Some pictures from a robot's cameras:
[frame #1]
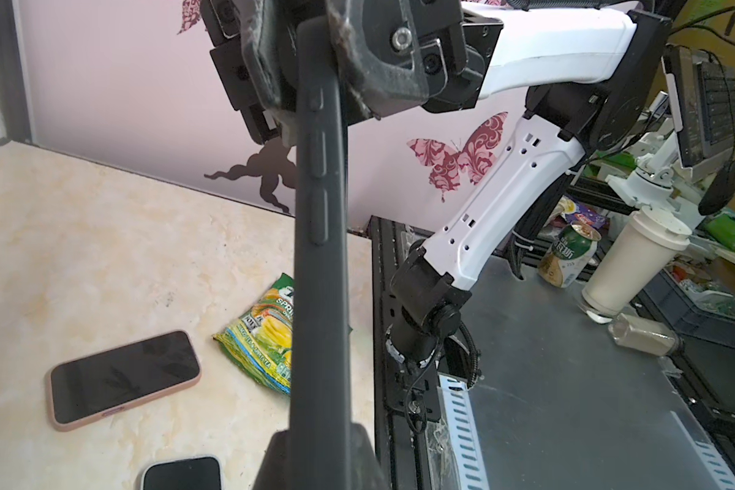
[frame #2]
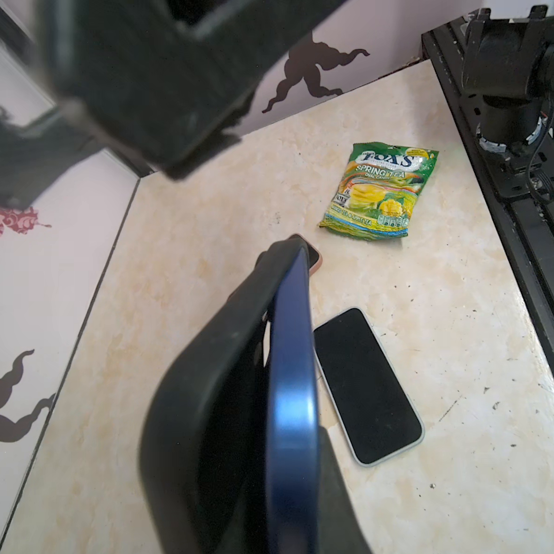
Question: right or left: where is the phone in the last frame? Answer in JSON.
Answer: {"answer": "right"}

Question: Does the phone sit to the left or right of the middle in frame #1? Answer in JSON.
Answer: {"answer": "left"}

